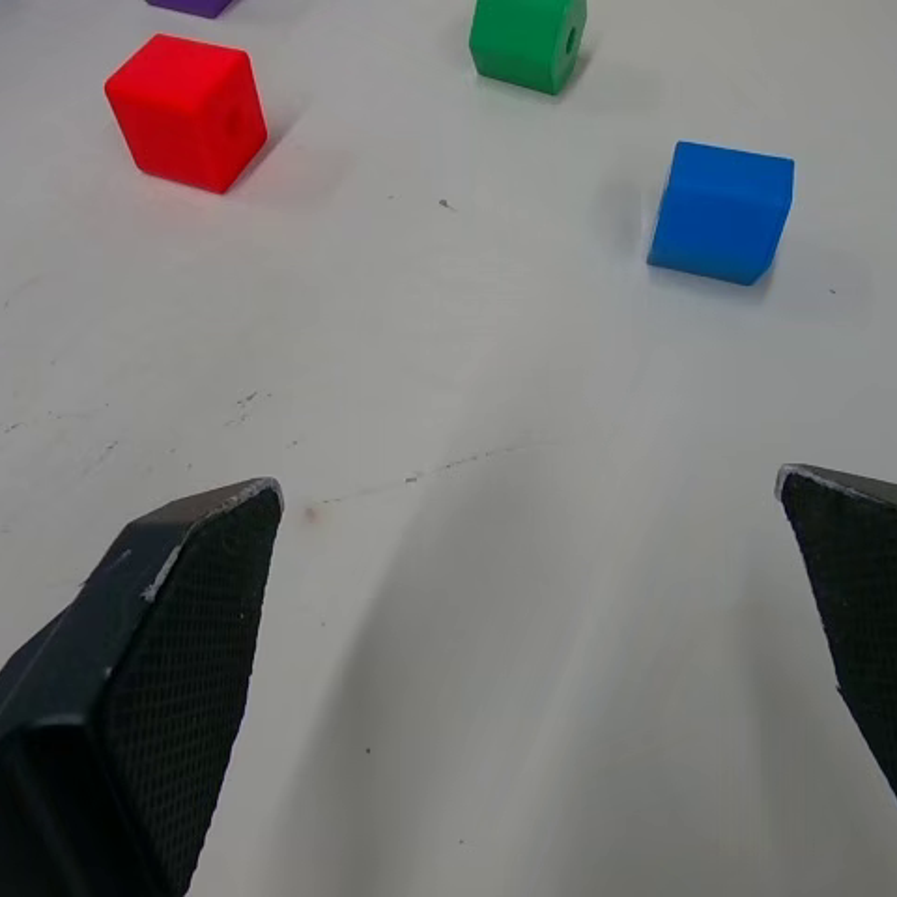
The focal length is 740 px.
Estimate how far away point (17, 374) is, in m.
0.178
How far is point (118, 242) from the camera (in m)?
0.202
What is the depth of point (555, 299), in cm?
18.9
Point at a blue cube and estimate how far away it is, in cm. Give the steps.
Location: (722, 208)
Opposite edges: (709, 276), (736, 150)
Size in pixels = √((736 − 709)² + (276 − 150)²) = 129 px
Real size ≈ 3.0 cm
Distance from the camera = focal length × real size / size in pixels = 740 × 3.0 / 129 = 17.2 cm
